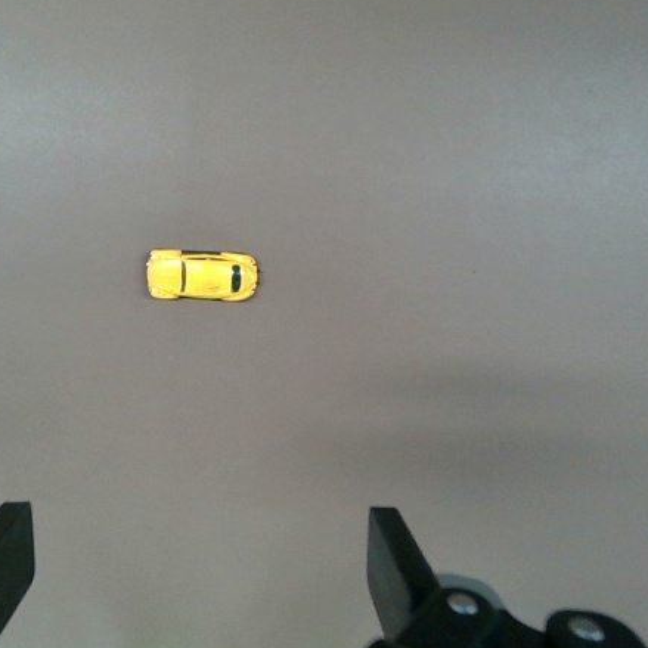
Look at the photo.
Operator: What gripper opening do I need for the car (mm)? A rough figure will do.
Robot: approximately 43 mm
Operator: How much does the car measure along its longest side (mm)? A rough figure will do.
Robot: approximately 108 mm
